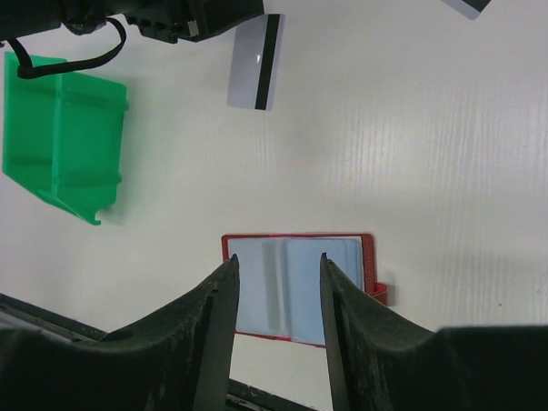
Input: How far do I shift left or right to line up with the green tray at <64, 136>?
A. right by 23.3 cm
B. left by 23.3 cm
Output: B.
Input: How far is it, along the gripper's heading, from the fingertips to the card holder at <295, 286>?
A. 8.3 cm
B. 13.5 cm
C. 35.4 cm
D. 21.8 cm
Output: A.
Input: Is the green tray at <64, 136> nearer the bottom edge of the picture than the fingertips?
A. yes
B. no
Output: B.
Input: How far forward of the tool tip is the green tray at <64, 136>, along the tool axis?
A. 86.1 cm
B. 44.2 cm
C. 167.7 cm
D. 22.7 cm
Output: D.
